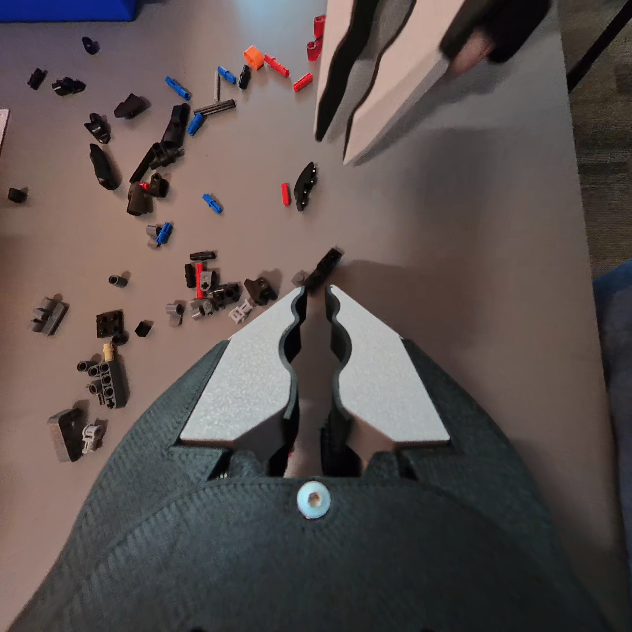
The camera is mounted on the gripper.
<question>Depth to point 564,316, please.</question>
<answer>15.5 cm.</answer>
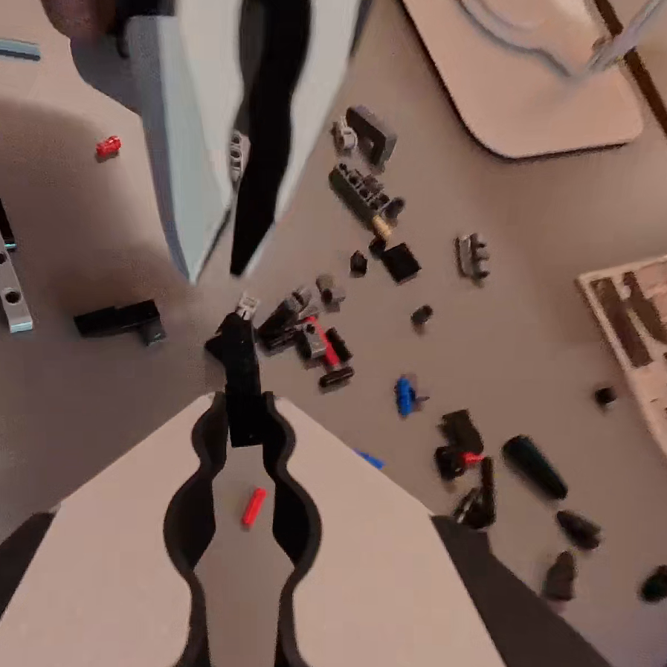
<question>Depth to point 206,146, please.</question>
<answer>15.7 cm.</answer>
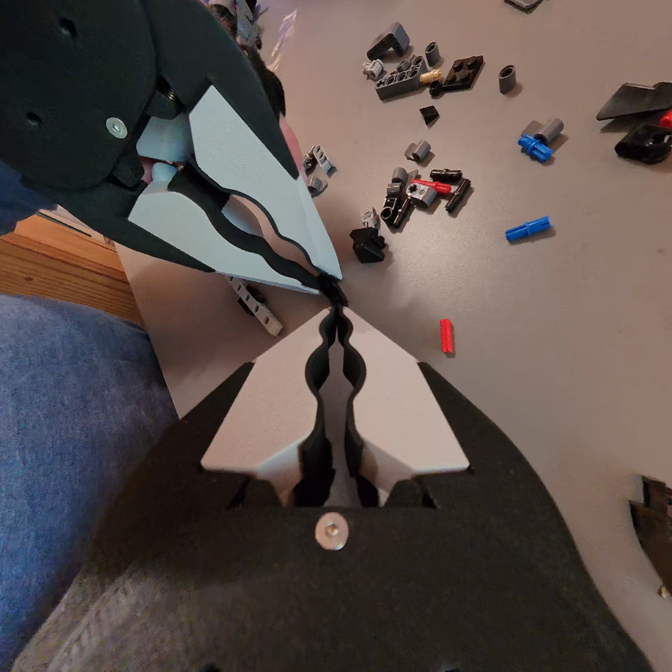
<question>Depth to point 326,211, please.</question>
<answer>19.8 cm.</answer>
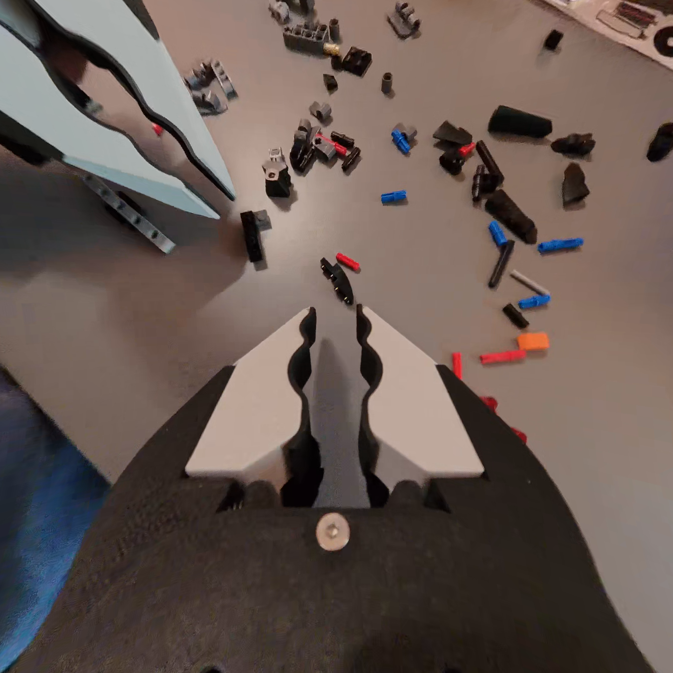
<question>Depth to point 647,437, please.</question>
<answer>15.1 cm.</answer>
